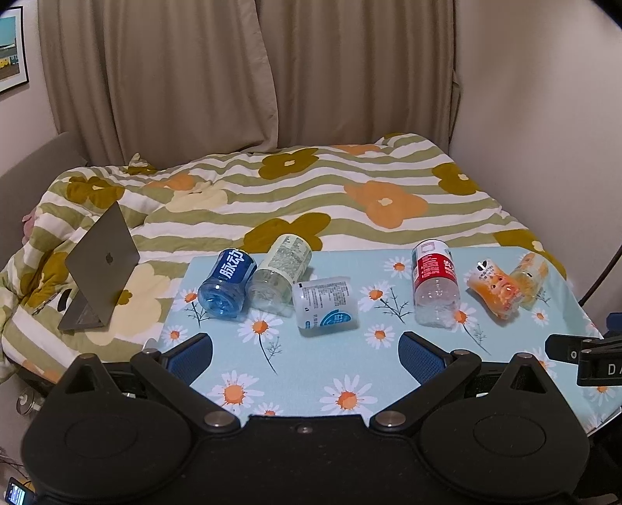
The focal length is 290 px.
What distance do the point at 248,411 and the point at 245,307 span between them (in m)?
0.159

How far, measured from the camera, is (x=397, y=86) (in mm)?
1289

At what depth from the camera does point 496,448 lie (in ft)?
0.142

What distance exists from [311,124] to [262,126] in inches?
11.10

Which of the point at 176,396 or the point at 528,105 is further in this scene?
the point at 528,105

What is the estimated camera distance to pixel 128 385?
0.274 ft

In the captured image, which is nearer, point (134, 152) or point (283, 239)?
point (283, 239)

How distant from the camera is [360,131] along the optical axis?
1451 millimetres

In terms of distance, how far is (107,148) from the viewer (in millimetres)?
1248

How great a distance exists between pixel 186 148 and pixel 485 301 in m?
1.522

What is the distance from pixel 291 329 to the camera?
0.382m

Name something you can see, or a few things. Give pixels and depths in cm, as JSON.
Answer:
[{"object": "striped flower quilt", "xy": [311, 186], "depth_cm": 98.2}, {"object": "blue-label cup", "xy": [228, 283], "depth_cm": 37.4}, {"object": "white-label cup", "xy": [326, 305], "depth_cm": 34.7}, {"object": "open laptop", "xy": [101, 267], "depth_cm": 60.7}, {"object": "daisy-print table", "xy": [311, 373], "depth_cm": 33.4}, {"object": "green-label cup", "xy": [280, 278], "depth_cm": 38.0}]

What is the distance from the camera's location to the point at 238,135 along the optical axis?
131.8cm

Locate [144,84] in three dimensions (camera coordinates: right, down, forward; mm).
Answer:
(-832, -955, 1096)

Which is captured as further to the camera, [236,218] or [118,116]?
[118,116]

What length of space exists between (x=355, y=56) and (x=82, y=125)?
1522 mm

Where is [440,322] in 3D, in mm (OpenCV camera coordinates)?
(186, 73, 367)

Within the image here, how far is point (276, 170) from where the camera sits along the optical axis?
117.3cm
